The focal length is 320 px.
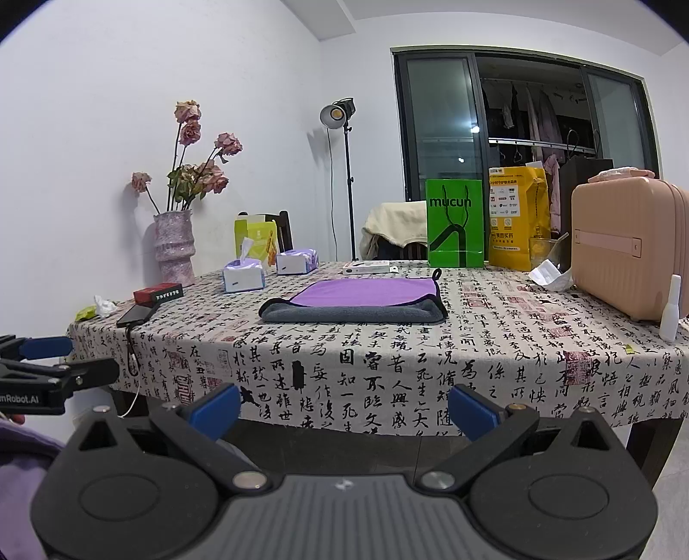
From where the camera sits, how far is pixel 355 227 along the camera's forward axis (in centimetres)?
226.7

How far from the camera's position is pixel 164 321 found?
0.549 m

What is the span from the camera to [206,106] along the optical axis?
1011 millimetres

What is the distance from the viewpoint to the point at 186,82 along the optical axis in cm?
86.9

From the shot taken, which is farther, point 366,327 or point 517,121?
point 517,121

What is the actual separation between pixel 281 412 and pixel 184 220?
28.00 inches

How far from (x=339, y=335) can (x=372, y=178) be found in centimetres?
205.3

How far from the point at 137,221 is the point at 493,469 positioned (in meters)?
1.045

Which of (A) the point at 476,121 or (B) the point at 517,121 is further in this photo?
(B) the point at 517,121

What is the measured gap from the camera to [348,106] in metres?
1.862

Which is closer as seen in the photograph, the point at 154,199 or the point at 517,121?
the point at 154,199

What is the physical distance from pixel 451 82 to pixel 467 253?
197.6cm

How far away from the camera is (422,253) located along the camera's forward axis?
1750 millimetres

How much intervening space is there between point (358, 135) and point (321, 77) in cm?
62.8

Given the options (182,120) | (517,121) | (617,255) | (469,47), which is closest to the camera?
(617,255)

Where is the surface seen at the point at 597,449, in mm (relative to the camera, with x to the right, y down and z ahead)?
(66, 37, 59)

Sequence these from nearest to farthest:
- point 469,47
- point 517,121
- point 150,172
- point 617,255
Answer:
point 617,255
point 150,172
point 469,47
point 517,121

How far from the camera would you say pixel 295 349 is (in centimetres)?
39.7

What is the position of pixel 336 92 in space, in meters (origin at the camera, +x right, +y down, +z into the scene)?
(-0.093, -1.690, 2.088)

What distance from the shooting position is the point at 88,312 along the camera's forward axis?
0.593 metres

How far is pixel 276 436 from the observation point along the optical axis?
3.267 ft

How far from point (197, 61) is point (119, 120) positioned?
1.645ft

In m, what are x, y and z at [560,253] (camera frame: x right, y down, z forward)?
(0.488, -0.127, 0.613)
